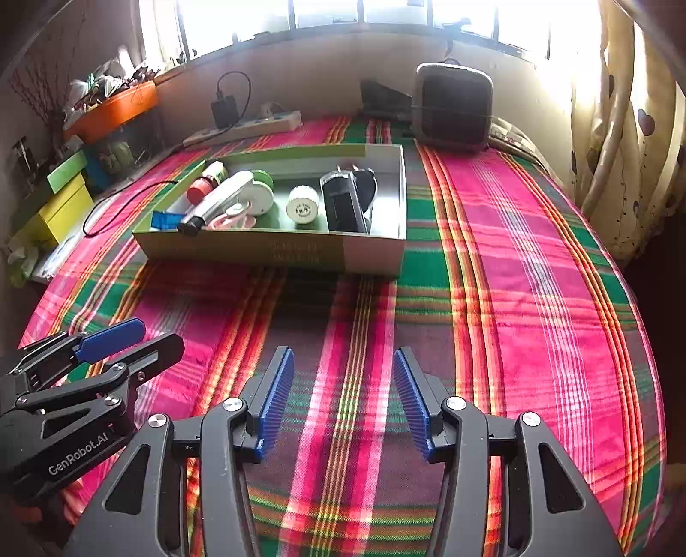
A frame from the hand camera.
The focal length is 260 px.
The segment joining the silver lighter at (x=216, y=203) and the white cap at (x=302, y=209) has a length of 0.070 m.
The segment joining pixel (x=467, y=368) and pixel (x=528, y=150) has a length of 0.433 m.
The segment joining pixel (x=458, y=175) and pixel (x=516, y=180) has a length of 0.095 m.
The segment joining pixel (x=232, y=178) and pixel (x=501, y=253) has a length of 0.234 m.
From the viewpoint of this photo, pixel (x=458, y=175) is 0.277 m away.
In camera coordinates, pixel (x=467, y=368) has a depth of 0.132 m.
